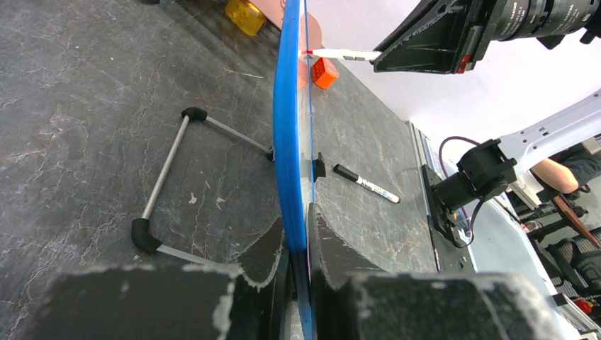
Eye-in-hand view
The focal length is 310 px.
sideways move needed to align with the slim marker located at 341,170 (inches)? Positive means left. -2.1
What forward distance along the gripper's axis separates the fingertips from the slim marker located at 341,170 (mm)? 191
